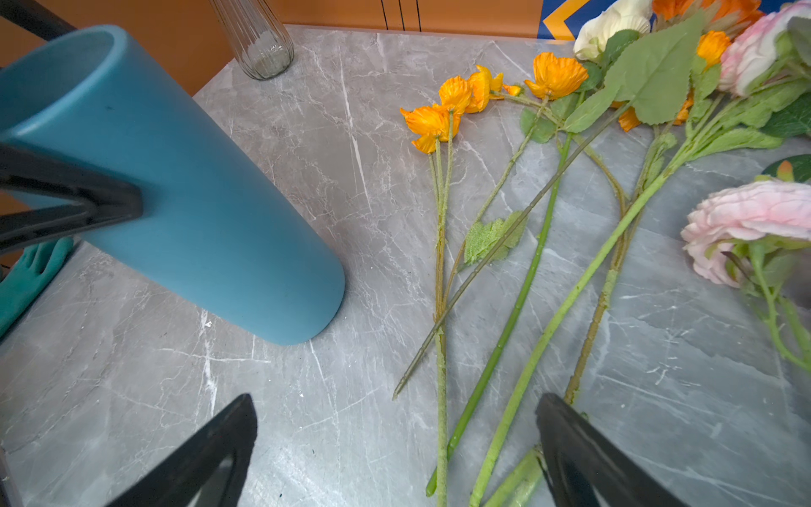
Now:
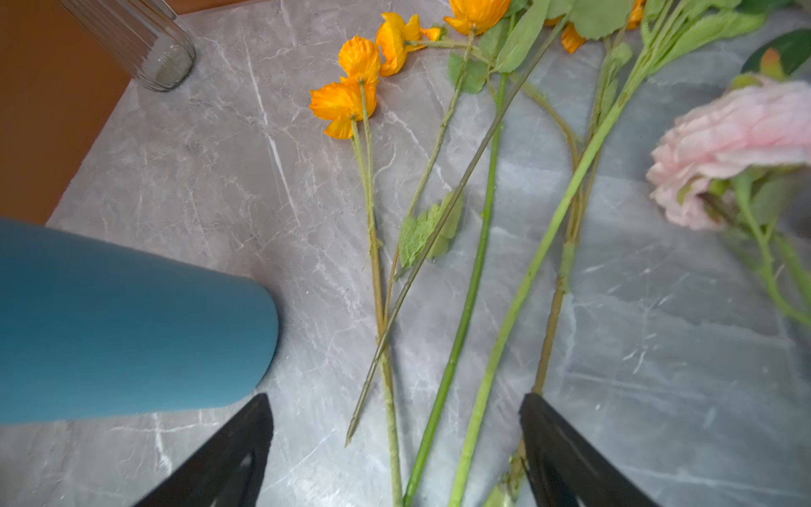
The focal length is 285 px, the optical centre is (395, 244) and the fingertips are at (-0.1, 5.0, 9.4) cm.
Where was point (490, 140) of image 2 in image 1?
[555, 181]
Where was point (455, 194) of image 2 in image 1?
[521, 216]
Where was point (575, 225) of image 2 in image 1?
[619, 259]
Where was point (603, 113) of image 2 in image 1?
[649, 180]
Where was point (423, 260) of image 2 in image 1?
[487, 260]
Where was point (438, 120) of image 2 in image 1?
[507, 156]
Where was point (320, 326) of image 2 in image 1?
[380, 298]
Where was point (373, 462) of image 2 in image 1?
[416, 418]
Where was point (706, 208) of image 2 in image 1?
[727, 265]
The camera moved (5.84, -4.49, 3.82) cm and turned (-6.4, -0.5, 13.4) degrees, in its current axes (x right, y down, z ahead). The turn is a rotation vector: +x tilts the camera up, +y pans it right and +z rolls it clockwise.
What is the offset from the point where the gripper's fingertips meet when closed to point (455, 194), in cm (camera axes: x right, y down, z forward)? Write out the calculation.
Same point in image 1: (521, 216)
Lens distortion: small
With the camera's turn undone = (521, 216) rotated by (6.4, 0.5, -13.4) degrees = (513, 154)
Shift in x = 513 - 455 = 58 px
Pixels from centre = 513 - 395 = 118 px
Depth = (focal length × move right - pixels from centre × move ahead) / shift = (285 × 5.84 - 118 × 3.82) / 58 = (1664.4 - 450.76) / 58 = 1213.64 / 58 = 20.9 cm
Right of the camera ≈ 4.4 cm
Down from the camera ≈ -3.4 cm
Offset = (right, down, depth) - fingertips = (4.4, -3.4, 20.9) - (-0.1, 5.0, 9.4) = (4.5, -8.4, 11.5) cm
Between the fingers? no
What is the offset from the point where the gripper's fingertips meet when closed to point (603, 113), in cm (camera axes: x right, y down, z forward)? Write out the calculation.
Same point in image 1: (649, 180)
Lens distortion: small
With the camera's turn undone = (649, 180) rotated by (6.4, 0.5, -13.4) degrees = (638, 84)
Shift in x = 638 - 603 = 35 px
Pixels from centre = 638 - 395 = 243 px
Depth = (focal length × move right - pixels from centre × move ahead) / shift = (285 × 5.84 - 243 × 3.82) / 35 = (1664.4 - 928.26) / 35 = 736.14 / 35 = 21.0 cm
Right of the camera ≈ 15.4 cm
Down from the camera ≈ -9.0 cm
Offset = (right, down, depth) - fingertips = (15.4, -9.0, 21.0) - (-0.1, 5.0, 9.4) = (15.5, -14.0, 11.6) cm
Between the fingers? no
